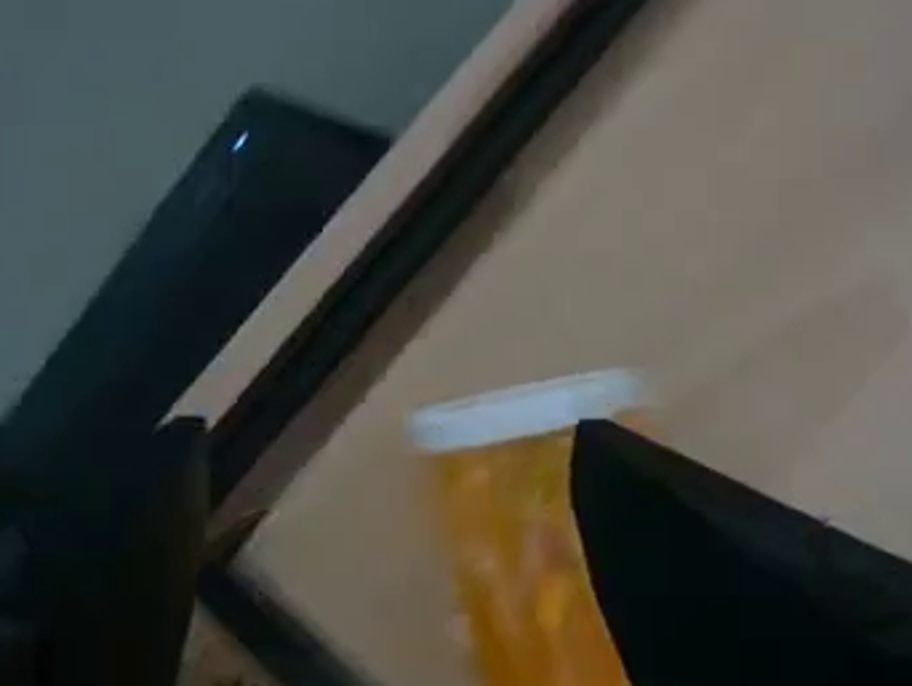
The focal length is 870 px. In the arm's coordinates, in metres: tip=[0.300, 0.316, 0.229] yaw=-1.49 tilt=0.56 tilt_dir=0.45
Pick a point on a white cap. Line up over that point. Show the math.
White cap: at (540, 409)
Going straight down, the gripper lands at: (455, 464)
Gap right in the image ≈ 0.018 m
Gap up in the image ≈ 0.011 m
Image right, in the arm's axes = (cos(yaw), sin(yaw)) = (cos(-1.49), sin(-1.49)) = (0.081, -0.997)
Image up, in the arm's axes = (-sin(yaw), cos(yaw)) = (0.997, 0.081)
Move = gap right · image right + gap up · image up = 0.018 · (0.081, -0.997) + 0.011 · (0.997, 0.081) = (0.012, -0.017) m
Goal = tip + move = (0.300, 0.316) + (0.012, -0.017) = (0.312, 0.299) m
Distance to move = √(0.012² + (-0.017)²) = 0.021 m
Lined up before moving (within 0.02 m)? 0.021 ≥ 0.02, so no
